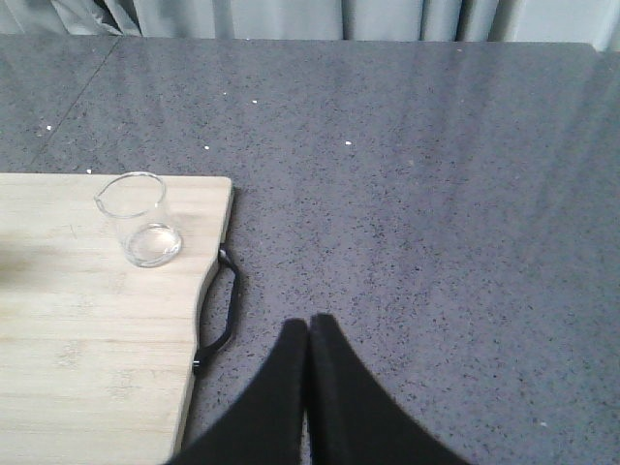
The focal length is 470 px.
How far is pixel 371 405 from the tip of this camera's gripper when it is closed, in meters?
0.041

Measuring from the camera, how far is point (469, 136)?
1.717ft

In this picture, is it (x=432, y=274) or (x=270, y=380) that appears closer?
(x=270, y=380)

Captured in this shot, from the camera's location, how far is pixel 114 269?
371 millimetres

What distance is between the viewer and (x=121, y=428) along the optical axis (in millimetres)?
285

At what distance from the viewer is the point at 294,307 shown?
1.201ft

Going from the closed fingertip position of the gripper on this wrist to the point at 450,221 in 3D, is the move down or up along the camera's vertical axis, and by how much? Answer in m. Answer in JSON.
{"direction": "up", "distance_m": 0.032}

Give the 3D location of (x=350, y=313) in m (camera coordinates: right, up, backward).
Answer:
(0.028, -0.070, -0.362)

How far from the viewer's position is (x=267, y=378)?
85 millimetres

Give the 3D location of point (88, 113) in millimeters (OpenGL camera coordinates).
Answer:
(-260, 125, -551)

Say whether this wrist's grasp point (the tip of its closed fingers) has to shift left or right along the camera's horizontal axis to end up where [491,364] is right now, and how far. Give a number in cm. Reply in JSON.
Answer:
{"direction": "right", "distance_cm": 12.3}

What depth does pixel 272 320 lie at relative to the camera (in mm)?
359

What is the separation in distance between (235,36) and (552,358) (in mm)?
597

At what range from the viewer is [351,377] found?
0.281ft

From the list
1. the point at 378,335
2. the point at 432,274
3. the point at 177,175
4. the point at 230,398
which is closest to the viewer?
the point at 230,398

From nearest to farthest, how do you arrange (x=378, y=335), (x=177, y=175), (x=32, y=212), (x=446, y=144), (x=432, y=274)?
(x=378, y=335)
(x=432, y=274)
(x=32, y=212)
(x=177, y=175)
(x=446, y=144)

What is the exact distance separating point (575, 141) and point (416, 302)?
0.290 m

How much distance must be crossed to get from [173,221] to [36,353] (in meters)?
0.130

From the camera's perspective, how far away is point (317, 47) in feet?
2.194

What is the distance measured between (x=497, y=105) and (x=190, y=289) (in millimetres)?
419

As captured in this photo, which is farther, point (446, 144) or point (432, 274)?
point (446, 144)

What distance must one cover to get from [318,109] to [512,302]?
0.311 meters

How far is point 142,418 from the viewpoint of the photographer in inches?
11.41

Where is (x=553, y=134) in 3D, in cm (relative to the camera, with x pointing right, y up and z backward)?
(26.3, 9.6, -52.5)

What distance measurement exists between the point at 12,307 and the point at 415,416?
0.294 m

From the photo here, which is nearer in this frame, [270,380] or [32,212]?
[270,380]

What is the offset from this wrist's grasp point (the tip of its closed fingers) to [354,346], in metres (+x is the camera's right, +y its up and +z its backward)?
(0.028, -0.058, -0.226)
